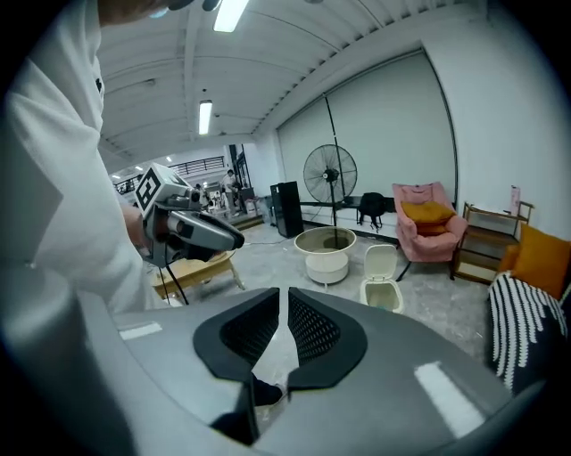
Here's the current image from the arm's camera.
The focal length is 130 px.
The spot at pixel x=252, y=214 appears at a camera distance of 438cm.
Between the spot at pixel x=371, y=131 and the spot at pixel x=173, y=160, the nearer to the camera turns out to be the spot at pixel x=371, y=131.
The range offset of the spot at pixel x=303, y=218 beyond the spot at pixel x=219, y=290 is 185cm.
